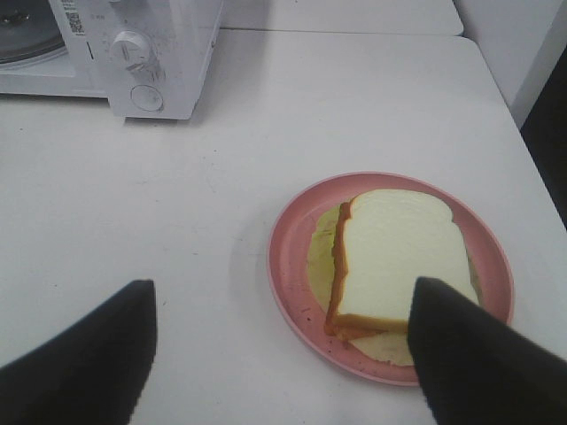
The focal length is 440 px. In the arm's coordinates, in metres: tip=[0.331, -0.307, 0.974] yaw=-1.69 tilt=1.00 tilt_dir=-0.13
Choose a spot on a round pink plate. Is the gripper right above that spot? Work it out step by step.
Round pink plate: at (293, 256)
Where the gripper would land: below the image
Gap right in the image ≈ 0.021 m
Gap up in the image ≈ 0.155 m
Image right, in the arm's axes = (cos(yaw), sin(yaw)) = (cos(-1.69), sin(-1.69)) = (-0.119, -0.993)
Image up, in the arm's axes = (-sin(yaw), cos(yaw)) = (0.993, -0.119)
Move = gap right × image right + gap up × image up = 0.021 × (-0.119, -0.993) + 0.155 × (0.993, -0.119) = (0.151, -0.039) m
Target = tip + move = (0.331, -0.307) + (0.151, -0.039) = (0.482, -0.346) m
Distance to move = √(0.151² + (-0.039)²) = 0.156 m
Lined up (within 0.02 m)? 0.156 ≥ 0.02, so no
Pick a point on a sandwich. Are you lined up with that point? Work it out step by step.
Sandwich: at (394, 266)
Where the gripper would land: below the image
Gap right in the image ≈ 0.098 m
Gap up in the image ≈ 0.118 m
Image right, in the arm's axes = (cos(yaw), sin(yaw)) = (cos(-1.69), sin(-1.69)) = (-0.119, -0.993)
Image up, in the arm's axes = (-sin(yaw), cos(yaw)) = (0.993, -0.119)
Move = gap right × image right + gap up × image up = 0.098 × (-0.119, -0.993) + 0.118 × (0.993, -0.119) = (0.106, -0.111) m
Target = tip + move = (0.331, -0.307) + (0.106, -0.111) = (0.437, -0.418) m
Distance to move = √(0.106² + (-0.111)²) = 0.153 m
Lined up (within 0.02 m)? 0.153 ≥ 0.02, so no
